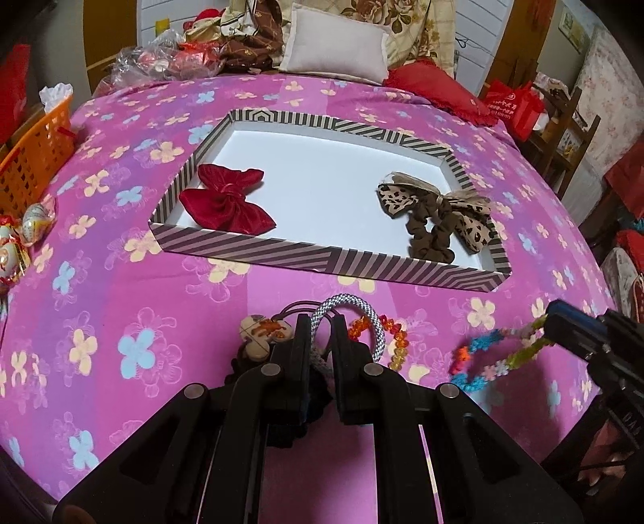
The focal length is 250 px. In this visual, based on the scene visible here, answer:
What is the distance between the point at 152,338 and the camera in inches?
5.87

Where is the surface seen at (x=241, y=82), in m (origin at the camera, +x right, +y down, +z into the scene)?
(-0.192, -0.451, 0.475)

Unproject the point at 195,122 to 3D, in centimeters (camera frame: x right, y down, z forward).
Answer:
(-20.5, -23.7, 32.9)

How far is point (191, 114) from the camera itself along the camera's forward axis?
0.347 metres

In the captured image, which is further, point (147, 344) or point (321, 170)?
point (321, 170)

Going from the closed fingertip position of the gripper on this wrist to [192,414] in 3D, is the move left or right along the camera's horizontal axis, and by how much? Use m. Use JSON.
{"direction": "left", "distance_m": 0.036}

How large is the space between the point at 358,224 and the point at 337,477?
0.218 m

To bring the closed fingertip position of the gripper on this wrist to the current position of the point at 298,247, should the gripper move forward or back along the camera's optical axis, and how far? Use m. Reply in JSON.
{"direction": "forward", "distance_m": 0.041}

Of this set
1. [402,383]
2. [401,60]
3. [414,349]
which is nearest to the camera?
[402,383]

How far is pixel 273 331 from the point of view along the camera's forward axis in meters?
0.159

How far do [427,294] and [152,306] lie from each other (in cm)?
23.4

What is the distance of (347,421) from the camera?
6.9 centimetres

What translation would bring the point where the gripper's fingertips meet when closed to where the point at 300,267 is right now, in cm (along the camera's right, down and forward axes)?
(-1.4, -3.2, 6.6)

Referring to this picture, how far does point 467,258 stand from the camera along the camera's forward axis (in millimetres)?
239

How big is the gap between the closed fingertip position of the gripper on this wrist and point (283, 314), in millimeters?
55

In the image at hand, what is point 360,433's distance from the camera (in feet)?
0.450

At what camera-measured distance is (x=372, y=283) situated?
20.5cm

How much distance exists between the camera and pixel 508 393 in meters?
0.158

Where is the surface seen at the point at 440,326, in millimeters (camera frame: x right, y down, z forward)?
(105, 54, 191)

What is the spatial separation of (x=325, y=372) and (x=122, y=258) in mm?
203

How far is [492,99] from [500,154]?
87.7 centimetres

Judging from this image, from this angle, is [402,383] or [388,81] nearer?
[402,383]

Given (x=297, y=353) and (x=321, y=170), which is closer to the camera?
(x=297, y=353)

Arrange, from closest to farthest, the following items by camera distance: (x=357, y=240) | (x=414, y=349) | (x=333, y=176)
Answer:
(x=414, y=349) < (x=357, y=240) < (x=333, y=176)

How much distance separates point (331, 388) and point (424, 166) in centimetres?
33.0

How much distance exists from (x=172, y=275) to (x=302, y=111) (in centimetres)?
34.0

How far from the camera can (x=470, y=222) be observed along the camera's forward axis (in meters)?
0.229
